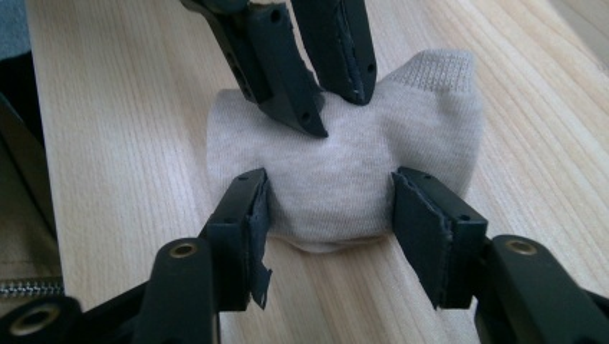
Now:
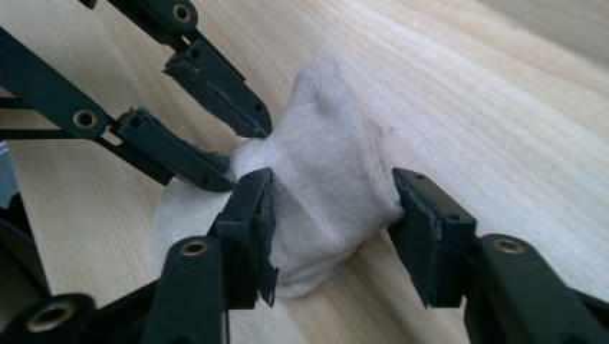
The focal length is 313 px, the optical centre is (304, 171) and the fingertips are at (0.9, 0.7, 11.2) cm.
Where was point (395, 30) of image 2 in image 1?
[485, 30]
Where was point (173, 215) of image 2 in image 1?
[231, 143]
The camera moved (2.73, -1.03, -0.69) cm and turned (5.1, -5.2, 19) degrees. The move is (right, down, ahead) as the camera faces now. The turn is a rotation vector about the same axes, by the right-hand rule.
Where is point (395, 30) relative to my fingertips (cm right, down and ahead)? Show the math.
Match in image 1: (485, 30)
Lens distortion: small
With the camera's turn undone = (485, 30) rotated by (-5.1, 5.2, -19) degrees = (462, 1)
Parallax in x = 462 − 395 = 67 px
Pixels from centre = 462 − 304 = 158 px
Depth = (focal length × move right − pixels from centre × move ahead) / parallax = (313 × 2.73 − 158 × (-0.69)) / 67 = (854.49 − (-109.02)) / 67 = 963.51 / 67 = 14.4 cm
Right of the camera = (x − centre x) × depth / focal length = (395 − 304) × 14.4 / 313 = 4.2 cm
Down from the camera = (y − centre y) × depth / focal length = (30 − 171) × 14.4 / 313 = -6.5 cm
From the fingertips = (right, down, depth) − fingertips = (4.2, -6.5, 14.4) − (0.9, 0.7, 11.2) = (3.3, -7.2, 3.2) cm
Between the fingers? no
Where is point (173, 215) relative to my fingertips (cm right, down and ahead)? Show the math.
Match in image 1: (231, 143)
Lens distortion: small
With the camera's turn undone = (231, 143) rotated by (-5.1, 5.2, -19) degrees = (259, 191)
Parallax in x = 259 − 173 = 86 px
Pixels from centre = 259 − 304 = -45 px
Depth = (focal length × move right − pixels from centre × move ahead) / parallax = (313 × 2.73 − (-45) × (-0.69)) / 86 = (854.49 − 31.05) / 86 = 823.44 / 86 = 9.6 cm
Right of the camera = (x − centre x) × depth / focal length = (173 − 304) × 9.6 / 313 = -4.0 cm
Down from the camera = (y − centre y) × depth / focal length = (215 − 171) × 9.6 / 313 = 1.3 cm
From the fingertips = (right, down, depth) − fingertips = (-4.0, 1.3, 9.6) − (0.9, 0.7, 11.2) = (-4.9, 0.6, -1.6) cm
Between the fingers? maybe
